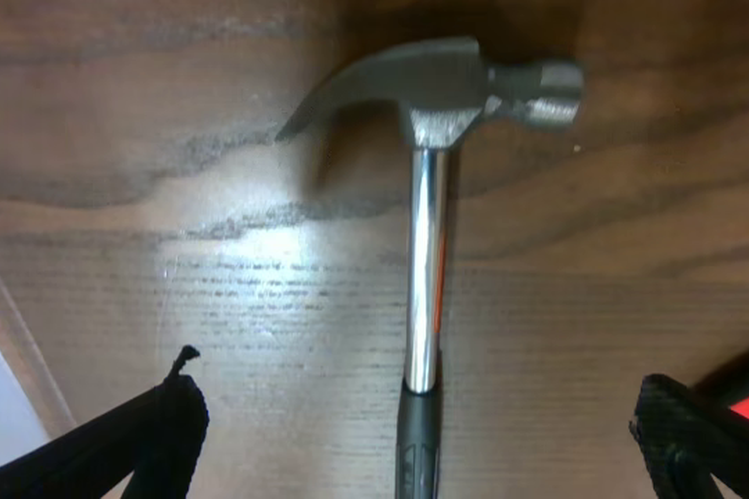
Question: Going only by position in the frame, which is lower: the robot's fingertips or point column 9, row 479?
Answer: In the frame, point column 9, row 479 appears lower than the robot's fingertips.

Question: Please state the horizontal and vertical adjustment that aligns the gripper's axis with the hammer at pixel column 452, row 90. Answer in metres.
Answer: Shift 0.008 m right and 0.062 m up.

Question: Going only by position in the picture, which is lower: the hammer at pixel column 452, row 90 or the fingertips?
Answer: In the picture, the fingertips appear lower than the hammer at pixel column 452, row 90.

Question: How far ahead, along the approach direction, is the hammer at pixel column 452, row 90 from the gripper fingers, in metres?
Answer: I'd say 0.027 m.

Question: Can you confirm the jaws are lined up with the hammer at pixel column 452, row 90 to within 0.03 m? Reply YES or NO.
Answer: NO

